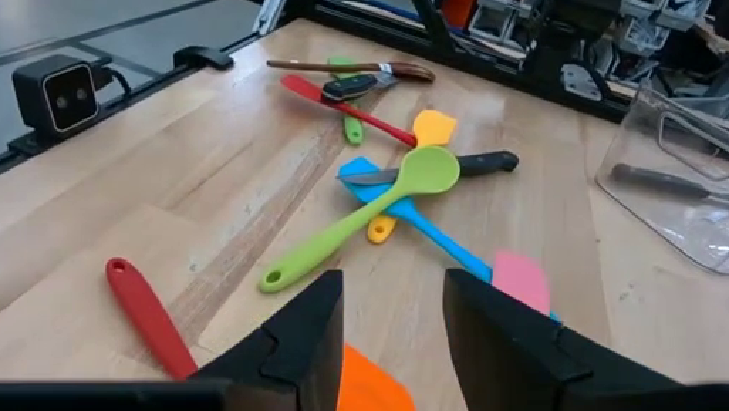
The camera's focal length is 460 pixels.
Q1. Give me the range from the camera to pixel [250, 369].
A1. 0.060 metres

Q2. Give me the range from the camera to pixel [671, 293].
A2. 0.366 metres

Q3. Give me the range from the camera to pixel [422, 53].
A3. 0.655 metres

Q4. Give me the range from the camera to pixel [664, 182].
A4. 0.422 metres

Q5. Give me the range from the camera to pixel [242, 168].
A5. 0.366 metres

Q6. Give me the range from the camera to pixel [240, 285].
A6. 0.277 metres

